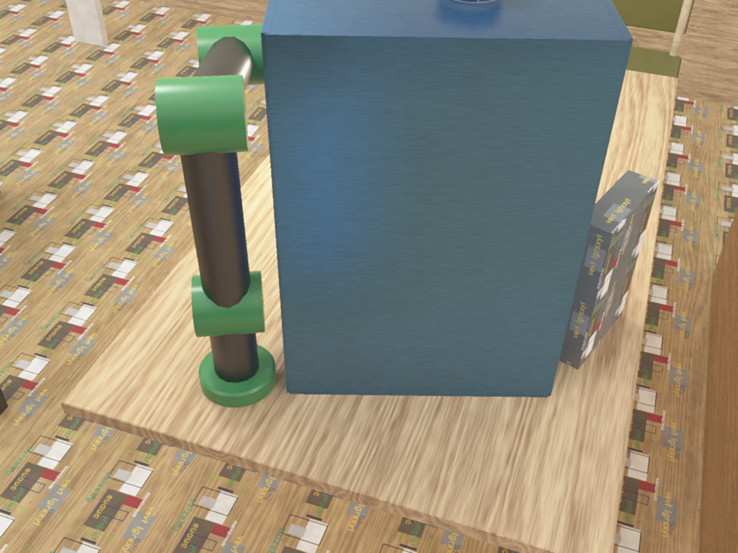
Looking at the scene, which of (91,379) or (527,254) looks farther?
(91,379)

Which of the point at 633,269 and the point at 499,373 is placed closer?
the point at 499,373

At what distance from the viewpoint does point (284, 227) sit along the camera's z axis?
1.187 m

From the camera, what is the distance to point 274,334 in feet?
4.996

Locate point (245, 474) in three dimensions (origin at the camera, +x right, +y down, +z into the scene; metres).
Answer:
(-0.309, 0.496, 2.085)

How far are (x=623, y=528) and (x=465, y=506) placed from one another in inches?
35.62

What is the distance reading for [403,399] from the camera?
1.408 m

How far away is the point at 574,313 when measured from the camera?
4.599ft

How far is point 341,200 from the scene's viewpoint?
115.6cm

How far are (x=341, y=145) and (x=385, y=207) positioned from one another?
4.60 inches

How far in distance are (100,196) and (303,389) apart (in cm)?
187.6

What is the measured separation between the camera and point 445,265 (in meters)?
1.230

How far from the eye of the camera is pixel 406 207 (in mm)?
1163

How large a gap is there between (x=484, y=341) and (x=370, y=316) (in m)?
0.191

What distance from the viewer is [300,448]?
4.345 ft

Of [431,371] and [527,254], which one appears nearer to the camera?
[527,254]

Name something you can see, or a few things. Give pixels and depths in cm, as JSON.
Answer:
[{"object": "box", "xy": [607, 263], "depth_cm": 132.5}]

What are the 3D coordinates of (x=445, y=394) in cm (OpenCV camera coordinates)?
(12.9, 20.1, 141.2)
